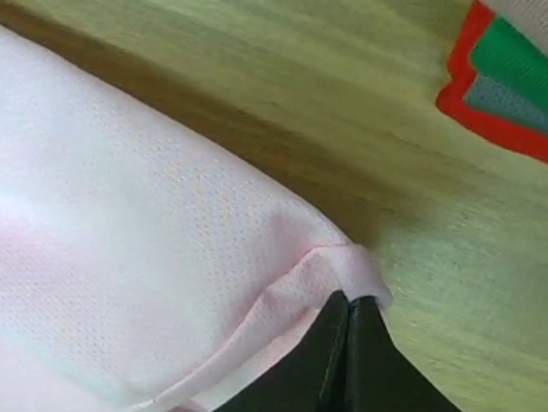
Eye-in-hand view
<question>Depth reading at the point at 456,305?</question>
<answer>0.194 m or so.</answer>
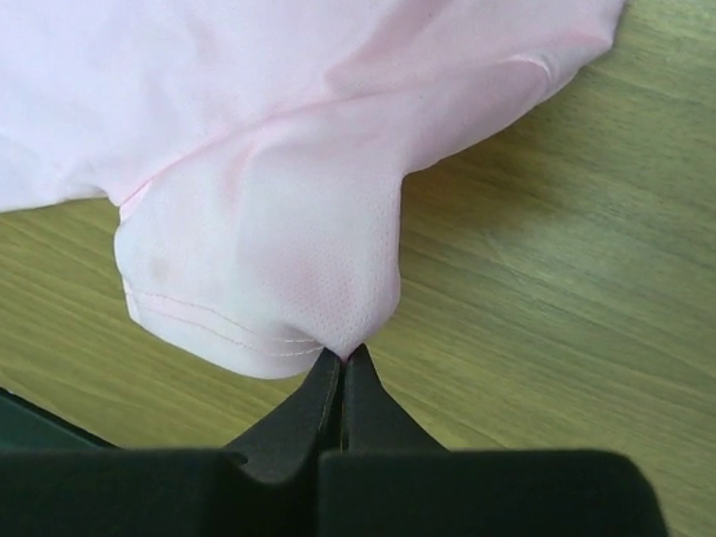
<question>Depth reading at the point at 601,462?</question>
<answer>0.033 m or so.</answer>
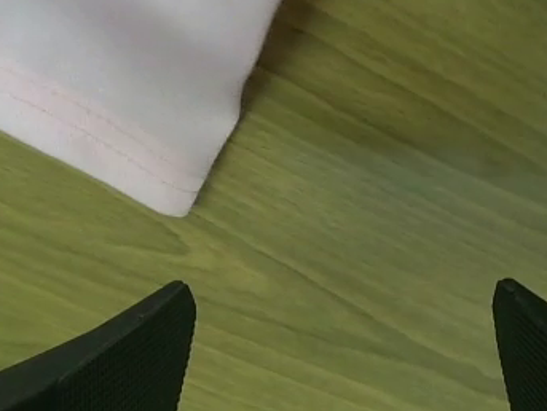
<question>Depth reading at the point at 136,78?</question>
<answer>0.176 m or so.</answer>
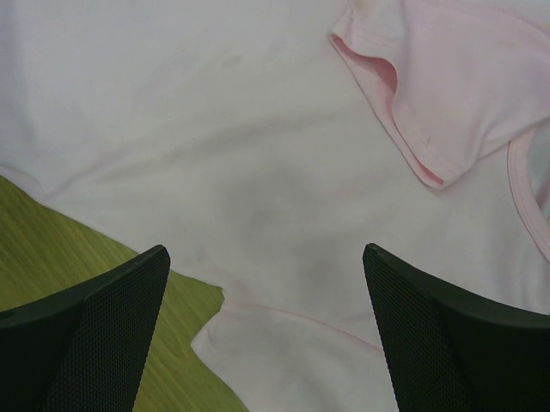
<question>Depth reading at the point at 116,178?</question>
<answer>0.277 m or so.</answer>
